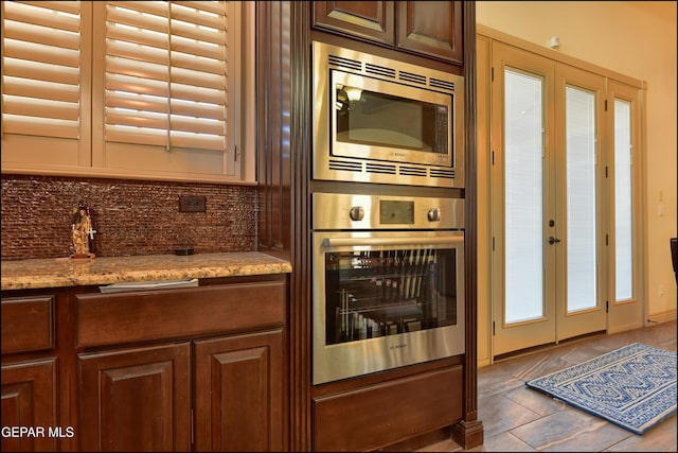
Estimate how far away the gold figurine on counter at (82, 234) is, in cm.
128.6
